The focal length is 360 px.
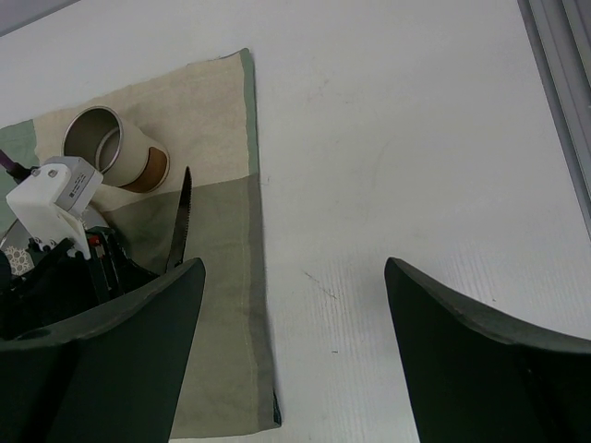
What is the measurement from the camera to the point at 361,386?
32.1cm

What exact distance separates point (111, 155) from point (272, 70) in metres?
0.21

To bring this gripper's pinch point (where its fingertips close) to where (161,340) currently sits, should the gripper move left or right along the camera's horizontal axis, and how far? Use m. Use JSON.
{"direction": "left", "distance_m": 0.038}

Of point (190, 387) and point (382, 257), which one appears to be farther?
point (190, 387)

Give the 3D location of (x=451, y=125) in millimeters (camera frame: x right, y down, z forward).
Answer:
(144, -94, 333)

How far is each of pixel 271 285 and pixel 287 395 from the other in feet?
0.34

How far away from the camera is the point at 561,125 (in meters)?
0.31

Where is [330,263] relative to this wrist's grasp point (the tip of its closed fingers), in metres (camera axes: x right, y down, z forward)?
(0.034, 0.018, 0.198)

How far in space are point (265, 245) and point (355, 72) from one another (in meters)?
0.20

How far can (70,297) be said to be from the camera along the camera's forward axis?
26.7 cm

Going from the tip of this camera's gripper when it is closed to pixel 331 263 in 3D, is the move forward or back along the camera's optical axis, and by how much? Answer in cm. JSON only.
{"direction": "forward", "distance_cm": 19.8}

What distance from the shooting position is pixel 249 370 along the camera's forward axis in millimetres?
346

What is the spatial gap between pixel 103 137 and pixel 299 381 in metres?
0.34

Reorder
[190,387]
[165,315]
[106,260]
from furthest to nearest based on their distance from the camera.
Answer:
[190,387] > [106,260] > [165,315]

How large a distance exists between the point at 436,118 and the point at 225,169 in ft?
0.72

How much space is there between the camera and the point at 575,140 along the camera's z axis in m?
0.30

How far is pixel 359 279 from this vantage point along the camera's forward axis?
33.7 cm

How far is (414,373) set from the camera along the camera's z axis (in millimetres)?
115

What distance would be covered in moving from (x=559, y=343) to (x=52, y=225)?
0.973ft

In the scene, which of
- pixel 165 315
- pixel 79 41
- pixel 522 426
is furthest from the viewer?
pixel 79 41

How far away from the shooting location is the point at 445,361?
9.1 cm

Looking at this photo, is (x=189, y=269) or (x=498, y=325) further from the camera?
(x=189, y=269)

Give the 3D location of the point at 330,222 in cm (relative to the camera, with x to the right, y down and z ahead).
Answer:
(3.3, -0.3, 35.4)

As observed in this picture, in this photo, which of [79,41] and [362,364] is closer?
[362,364]

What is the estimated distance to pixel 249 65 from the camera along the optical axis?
40.6 centimetres

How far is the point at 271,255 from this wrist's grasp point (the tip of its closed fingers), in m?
0.22

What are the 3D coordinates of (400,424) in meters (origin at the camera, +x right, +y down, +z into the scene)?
(0.089, 0.170, 0.306)
